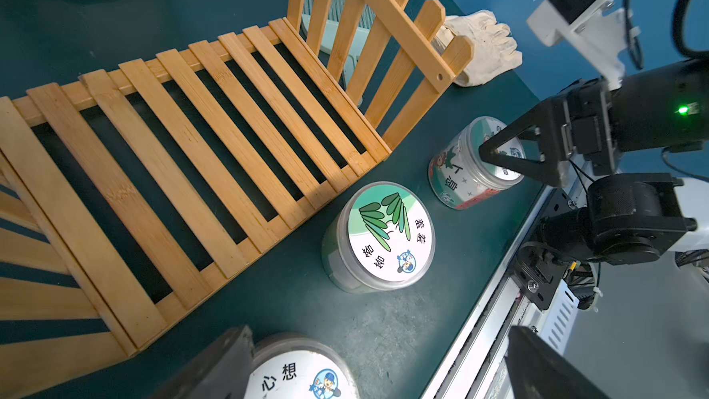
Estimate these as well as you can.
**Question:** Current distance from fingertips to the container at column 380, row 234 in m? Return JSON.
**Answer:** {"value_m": 0.116}

